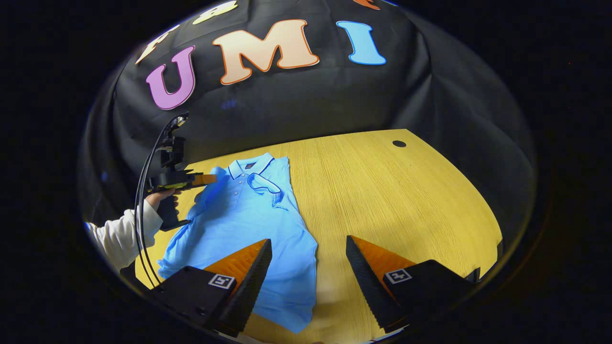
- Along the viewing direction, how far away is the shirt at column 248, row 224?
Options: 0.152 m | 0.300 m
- 0.300 m
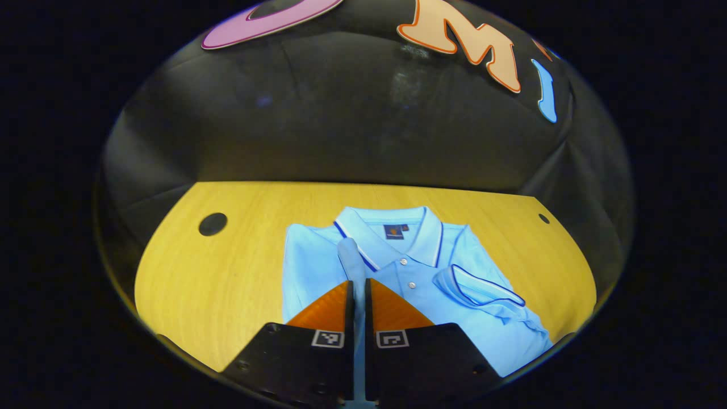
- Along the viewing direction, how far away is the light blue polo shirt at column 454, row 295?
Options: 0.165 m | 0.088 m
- 0.165 m
